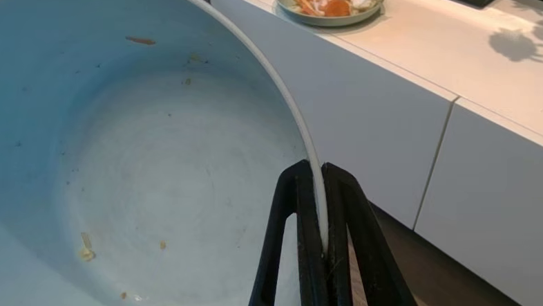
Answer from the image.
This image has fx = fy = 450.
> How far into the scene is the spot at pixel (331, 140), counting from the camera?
That's 34.8 inches.
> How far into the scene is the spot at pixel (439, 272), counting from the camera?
That's 34.5 inches.
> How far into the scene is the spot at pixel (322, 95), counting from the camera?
That's 32.8 inches.
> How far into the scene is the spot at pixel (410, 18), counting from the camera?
That's 31.5 inches.
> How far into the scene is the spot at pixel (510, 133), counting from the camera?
That's 22.8 inches.
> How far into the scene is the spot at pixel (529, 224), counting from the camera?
That's 24.3 inches.
